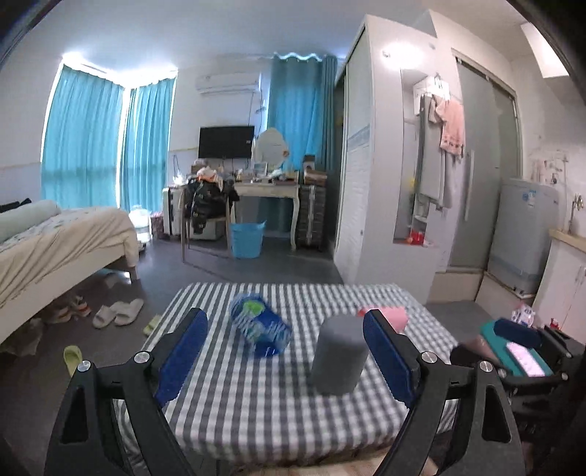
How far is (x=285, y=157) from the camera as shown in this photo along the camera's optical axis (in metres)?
2.543

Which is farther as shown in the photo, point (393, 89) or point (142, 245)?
point (142, 245)

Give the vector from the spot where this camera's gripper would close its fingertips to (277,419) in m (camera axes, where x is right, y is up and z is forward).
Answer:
(-0.009, -0.167, 0.086)

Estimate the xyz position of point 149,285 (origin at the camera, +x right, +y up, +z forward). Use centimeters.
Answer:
(-102.5, -26.1, 148.6)

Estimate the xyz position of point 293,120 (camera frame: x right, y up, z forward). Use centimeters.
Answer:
(11.5, 162.5, 247.3)

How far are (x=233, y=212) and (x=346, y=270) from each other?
1495mm

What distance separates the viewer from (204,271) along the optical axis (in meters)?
1.830

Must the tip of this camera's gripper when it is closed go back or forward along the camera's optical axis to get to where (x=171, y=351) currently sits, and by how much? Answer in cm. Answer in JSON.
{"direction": "back", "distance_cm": 5.7}

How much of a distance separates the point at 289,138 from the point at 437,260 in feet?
7.065

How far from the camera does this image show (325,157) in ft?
8.410

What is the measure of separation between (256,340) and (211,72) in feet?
11.129

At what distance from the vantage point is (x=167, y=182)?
2.825 metres

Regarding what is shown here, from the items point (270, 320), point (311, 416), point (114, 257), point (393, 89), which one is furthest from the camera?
point (114, 257)

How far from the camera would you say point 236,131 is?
249.4cm

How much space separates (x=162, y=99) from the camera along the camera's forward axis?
2.479 meters

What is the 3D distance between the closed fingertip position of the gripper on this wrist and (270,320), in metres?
0.202

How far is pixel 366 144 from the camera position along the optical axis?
130.8 centimetres

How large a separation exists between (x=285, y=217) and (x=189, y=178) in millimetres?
1332

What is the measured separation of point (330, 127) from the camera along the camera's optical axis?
238.8 cm

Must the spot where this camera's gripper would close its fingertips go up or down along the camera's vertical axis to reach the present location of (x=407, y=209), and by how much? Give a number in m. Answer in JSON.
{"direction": "up", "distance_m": 0.295}

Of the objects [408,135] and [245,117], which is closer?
[408,135]

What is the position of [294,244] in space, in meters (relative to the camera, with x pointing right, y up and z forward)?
(0.110, 0.075, 2.504)

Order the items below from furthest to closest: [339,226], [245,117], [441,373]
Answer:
1. [245,117]
2. [339,226]
3. [441,373]

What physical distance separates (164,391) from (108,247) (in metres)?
1.602

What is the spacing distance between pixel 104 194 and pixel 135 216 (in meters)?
0.933

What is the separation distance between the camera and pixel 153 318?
1.124 m

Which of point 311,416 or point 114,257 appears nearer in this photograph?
point 311,416
